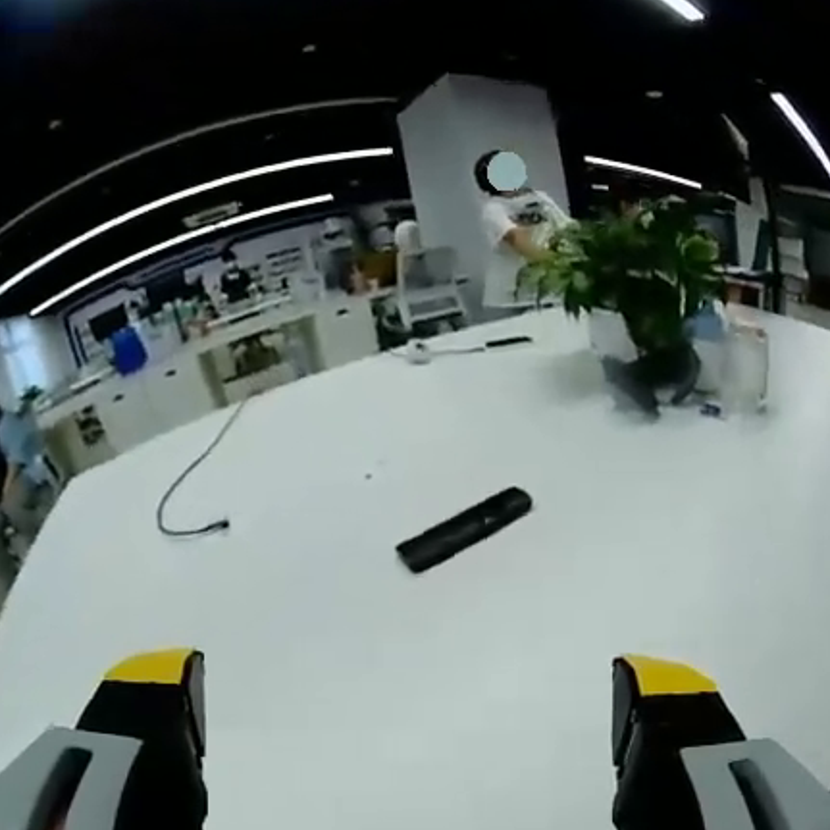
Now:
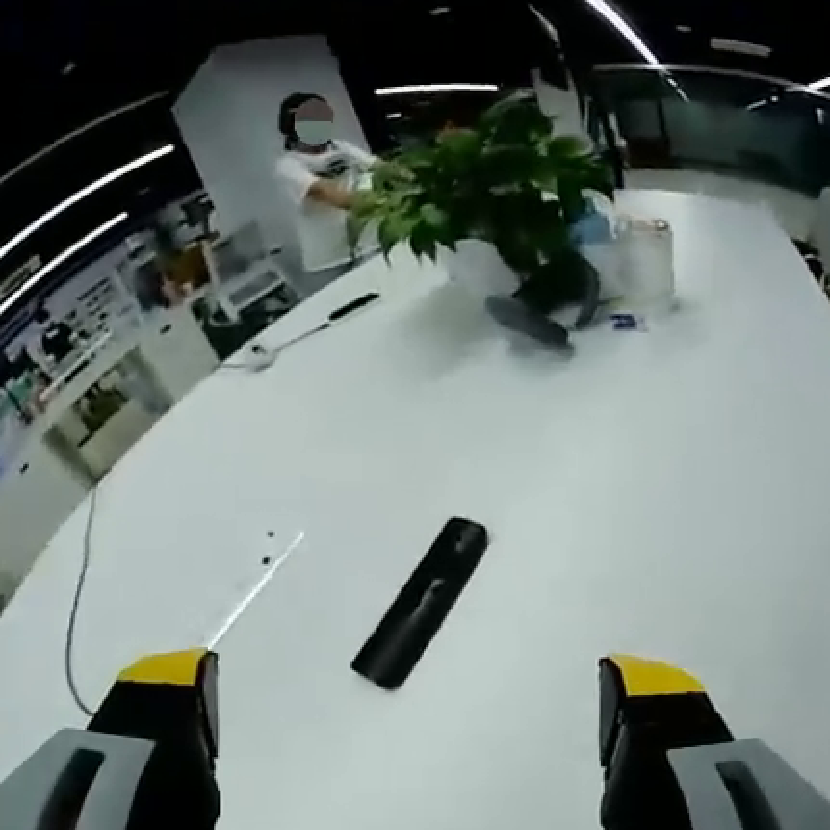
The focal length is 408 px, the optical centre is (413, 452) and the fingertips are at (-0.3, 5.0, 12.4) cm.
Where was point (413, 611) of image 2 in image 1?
[458, 531]
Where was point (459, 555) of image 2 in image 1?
[506, 509]
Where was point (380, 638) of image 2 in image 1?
[426, 538]
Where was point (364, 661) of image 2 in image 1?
[408, 548]
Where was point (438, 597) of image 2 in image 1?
[481, 528]
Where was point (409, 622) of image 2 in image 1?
[452, 536]
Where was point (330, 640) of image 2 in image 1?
[385, 528]
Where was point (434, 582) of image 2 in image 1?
[485, 519]
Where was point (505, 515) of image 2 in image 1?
[554, 501]
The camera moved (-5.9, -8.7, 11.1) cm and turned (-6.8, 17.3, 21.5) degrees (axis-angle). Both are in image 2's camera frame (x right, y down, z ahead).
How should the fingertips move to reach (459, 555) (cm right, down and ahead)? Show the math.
In image 1: (506, 509)
Lens distortion: small
Without the rotation = (506, 509) rotated by (6.8, -17.3, -21.5) degrees = (389, 446)
Parallax in y = 446 - 555 = -109 px
Pixels from centre = 446 - 452 = -6 px
Depth = (focal length * move down - pixels from centre * move ahead) / parallax = (408 * (-8.7) - (-6) * 11.1) / (-109) = (-3549.6 - (-66.6)) / (-109) = -3483 / (-109) = 32.0 cm
Right of the camera = (x - centre x) * depth / focal length = (459 - 413) * 32.0 / 408 = 3.6 cm
Down from the camera = (y - centre y) * depth / focal length = (555 - 452) * 32.0 / 408 = 8.1 cm
Offset = (right, down, depth) - fingertips = (3.6, 8.1, 32.0) - (-0.3, 5.0, 12.4) = (3.9, 3.1, 19.6) cm
Between the fingers? no
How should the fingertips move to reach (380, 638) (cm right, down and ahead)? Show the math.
In image 1: (426, 538)
Lens distortion: too large to triangulate
Depth ~ 28.2 cm
Right of the camera ~ -2.5 cm
Down from the camera ~ 13.8 cm
Offset = (right, down, depth) - fingertips = (-2.5, 13.8, 28.2) - (-0.3, 5.0, 12.4) = (-2.2, 8.8, 15.8) cm
Between the fingers? no
